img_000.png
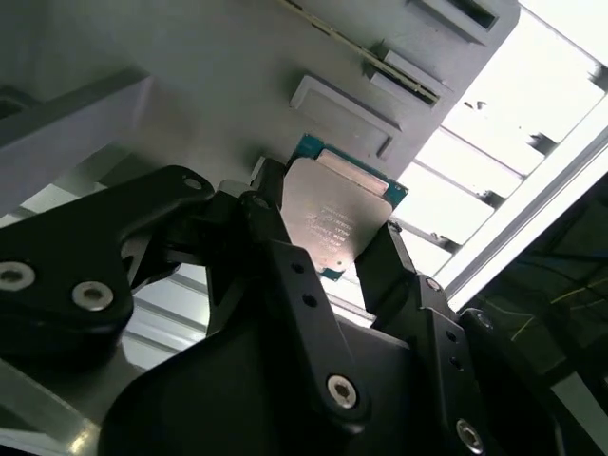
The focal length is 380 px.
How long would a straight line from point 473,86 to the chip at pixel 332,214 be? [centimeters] About 11.5cm.
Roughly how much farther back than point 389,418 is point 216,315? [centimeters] About 2.8cm.
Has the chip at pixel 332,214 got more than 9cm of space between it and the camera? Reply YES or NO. YES.
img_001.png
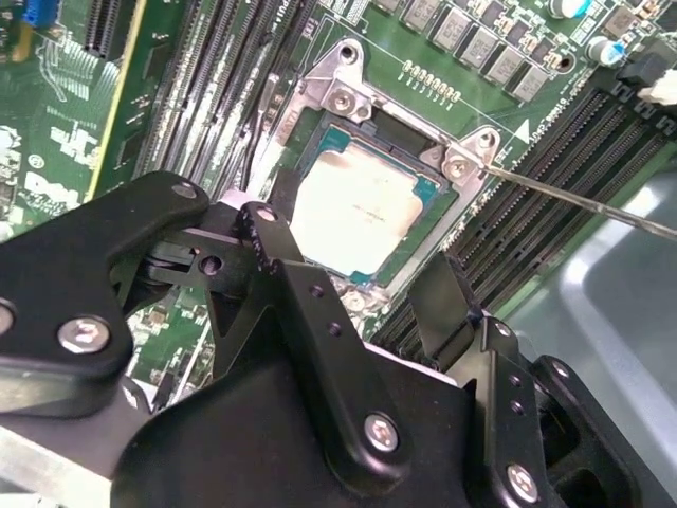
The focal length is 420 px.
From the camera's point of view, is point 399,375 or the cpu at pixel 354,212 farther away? The cpu at pixel 354,212.
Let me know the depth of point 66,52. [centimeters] About 13.4cm.
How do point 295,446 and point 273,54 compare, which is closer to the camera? Point 295,446.
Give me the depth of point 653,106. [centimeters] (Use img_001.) About 12.8cm.
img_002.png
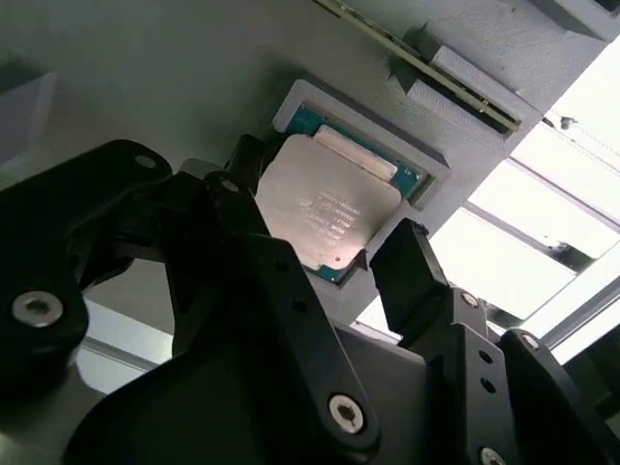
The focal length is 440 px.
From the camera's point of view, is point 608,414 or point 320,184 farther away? Point 608,414.
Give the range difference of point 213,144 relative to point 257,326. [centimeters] About 7.6cm.
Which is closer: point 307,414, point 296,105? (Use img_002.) Point 307,414.
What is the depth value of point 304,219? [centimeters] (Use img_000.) About 14.3cm.
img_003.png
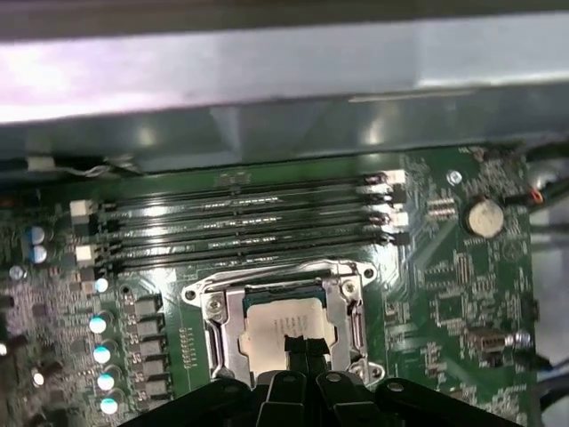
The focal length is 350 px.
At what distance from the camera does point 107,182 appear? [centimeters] About 17.5cm.
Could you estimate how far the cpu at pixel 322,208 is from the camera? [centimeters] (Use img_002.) About 14.7cm.
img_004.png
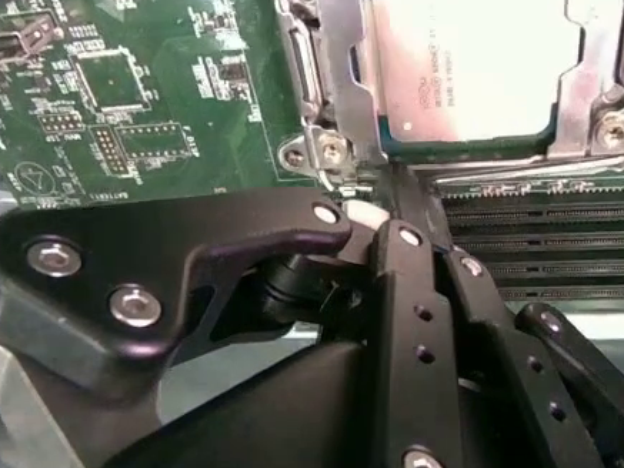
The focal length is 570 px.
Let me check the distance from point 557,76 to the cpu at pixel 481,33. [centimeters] About 2.0cm.
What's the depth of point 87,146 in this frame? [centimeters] About 17.2cm.
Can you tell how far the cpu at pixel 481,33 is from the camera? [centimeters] About 12.0cm.
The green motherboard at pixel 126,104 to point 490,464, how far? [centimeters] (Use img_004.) About 13.1cm.
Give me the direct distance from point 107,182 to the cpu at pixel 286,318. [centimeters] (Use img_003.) About 11.4cm.
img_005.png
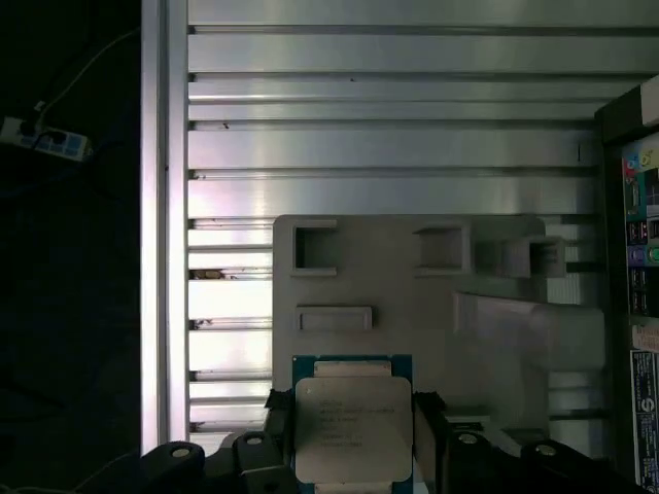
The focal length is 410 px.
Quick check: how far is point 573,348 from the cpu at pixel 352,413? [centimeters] About 10.8cm.
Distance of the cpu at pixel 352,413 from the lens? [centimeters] About 14.3cm.
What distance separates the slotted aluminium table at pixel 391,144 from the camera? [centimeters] About 33.0cm.
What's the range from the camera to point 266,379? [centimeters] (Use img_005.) About 31.9cm.
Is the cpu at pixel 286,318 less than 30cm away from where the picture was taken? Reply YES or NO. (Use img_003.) YES.
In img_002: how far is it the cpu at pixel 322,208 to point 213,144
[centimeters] About 4.4cm.
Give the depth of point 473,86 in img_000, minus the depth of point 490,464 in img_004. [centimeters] 11.7cm.
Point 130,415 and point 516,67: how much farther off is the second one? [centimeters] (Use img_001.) About 6.8cm.
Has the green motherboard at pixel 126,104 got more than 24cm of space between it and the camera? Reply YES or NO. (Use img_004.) NO.
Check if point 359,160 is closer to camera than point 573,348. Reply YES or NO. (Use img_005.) NO.
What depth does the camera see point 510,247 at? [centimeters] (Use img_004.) About 16.3cm.
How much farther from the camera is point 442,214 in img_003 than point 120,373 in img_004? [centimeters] 12.4cm.
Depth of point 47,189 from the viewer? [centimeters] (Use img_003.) About 17.3cm.
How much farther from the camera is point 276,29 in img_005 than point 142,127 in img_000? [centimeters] 12.5cm.
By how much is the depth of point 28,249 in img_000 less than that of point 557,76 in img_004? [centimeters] 6.0cm.
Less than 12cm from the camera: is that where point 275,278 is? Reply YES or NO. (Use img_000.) YES.
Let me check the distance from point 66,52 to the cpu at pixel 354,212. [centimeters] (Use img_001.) About 10.8cm.
